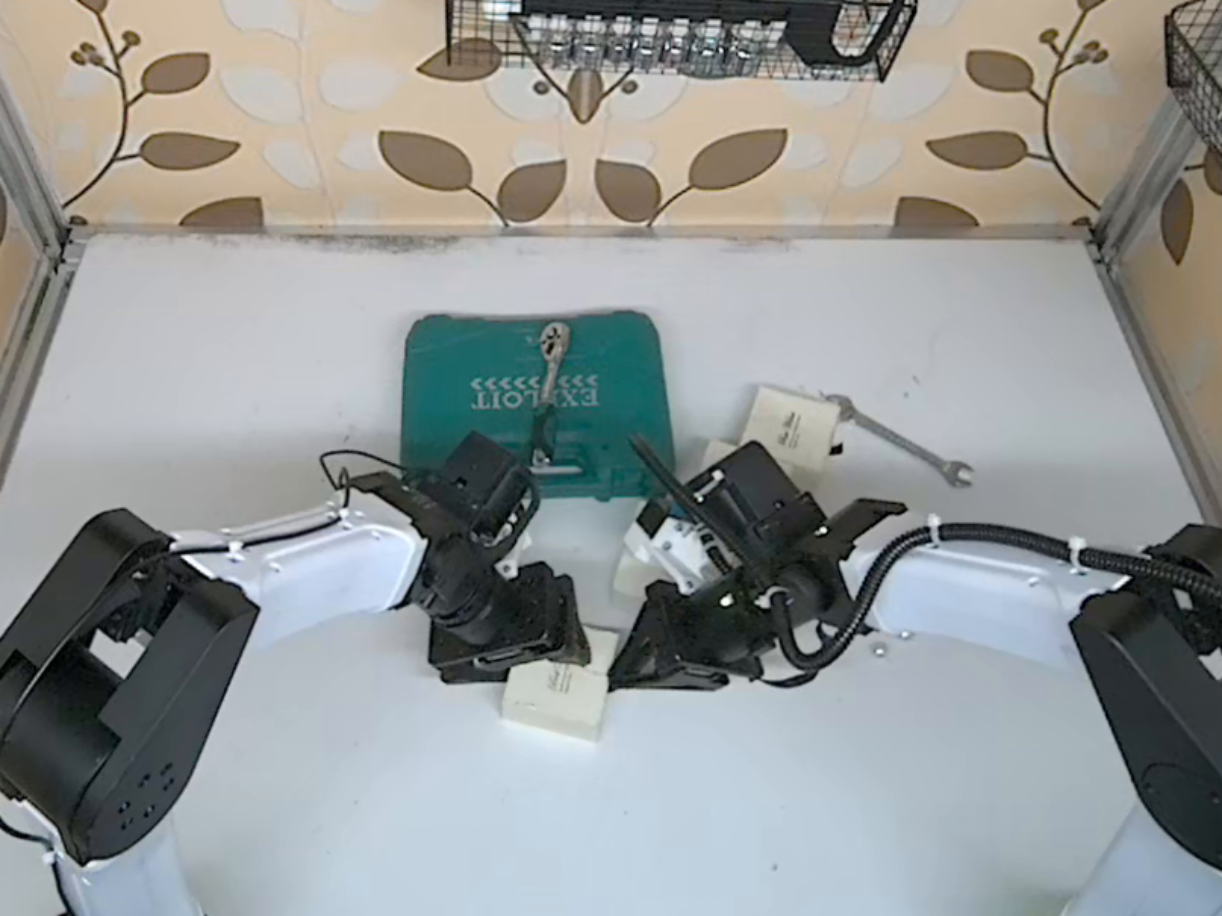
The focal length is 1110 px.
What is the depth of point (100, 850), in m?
0.470
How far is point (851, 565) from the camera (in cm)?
66.4
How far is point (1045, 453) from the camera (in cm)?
104.9
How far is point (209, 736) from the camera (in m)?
0.515
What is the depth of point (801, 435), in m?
1.022
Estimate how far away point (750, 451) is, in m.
0.769
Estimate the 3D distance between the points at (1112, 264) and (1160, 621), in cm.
85.4
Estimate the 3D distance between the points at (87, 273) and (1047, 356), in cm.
101.2
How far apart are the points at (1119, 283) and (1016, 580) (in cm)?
82.2
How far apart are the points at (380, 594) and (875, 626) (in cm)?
29.5
